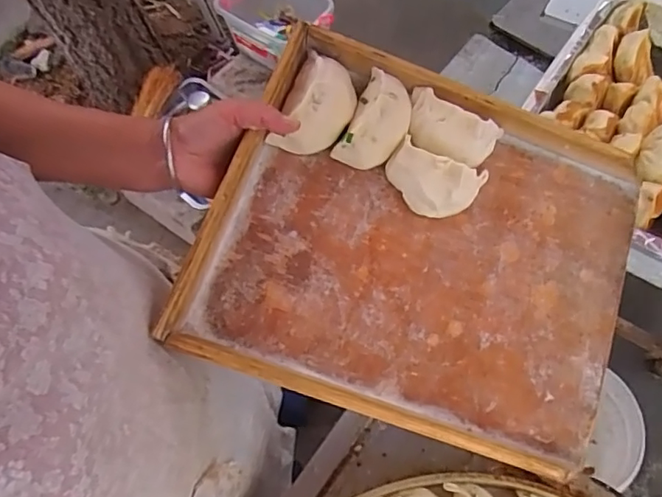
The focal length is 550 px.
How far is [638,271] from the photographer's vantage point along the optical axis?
0.696m

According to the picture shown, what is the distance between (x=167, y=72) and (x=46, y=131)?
3.360ft

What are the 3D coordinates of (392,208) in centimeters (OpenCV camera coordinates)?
(6.0, -3.9, 51.2)

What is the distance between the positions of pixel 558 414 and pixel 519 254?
14.7 cm

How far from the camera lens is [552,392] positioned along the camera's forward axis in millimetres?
491

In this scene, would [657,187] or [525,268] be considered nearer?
[525,268]

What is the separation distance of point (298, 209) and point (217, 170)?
0.255ft

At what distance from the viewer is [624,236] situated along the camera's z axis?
52.1 cm

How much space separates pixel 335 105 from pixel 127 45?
111.2cm

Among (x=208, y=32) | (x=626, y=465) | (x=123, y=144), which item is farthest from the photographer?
(x=208, y=32)

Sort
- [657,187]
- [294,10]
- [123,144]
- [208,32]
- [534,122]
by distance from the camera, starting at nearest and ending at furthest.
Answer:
[123,144], [534,122], [657,187], [294,10], [208,32]

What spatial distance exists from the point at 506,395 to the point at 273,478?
0.375 m

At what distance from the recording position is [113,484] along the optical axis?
0.342 meters

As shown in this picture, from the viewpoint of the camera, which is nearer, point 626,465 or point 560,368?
point 560,368

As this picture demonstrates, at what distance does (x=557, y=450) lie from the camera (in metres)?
0.480

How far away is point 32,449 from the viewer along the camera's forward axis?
26.7cm

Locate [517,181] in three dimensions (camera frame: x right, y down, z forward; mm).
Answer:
(187, -68, 525)

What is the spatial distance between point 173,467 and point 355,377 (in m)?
0.152

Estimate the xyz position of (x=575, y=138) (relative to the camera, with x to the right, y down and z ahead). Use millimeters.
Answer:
(237, -107, 499)

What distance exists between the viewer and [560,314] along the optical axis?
501 mm

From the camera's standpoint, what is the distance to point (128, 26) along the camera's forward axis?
4.516 feet

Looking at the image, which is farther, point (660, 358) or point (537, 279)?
point (660, 358)

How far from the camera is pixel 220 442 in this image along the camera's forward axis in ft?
1.797
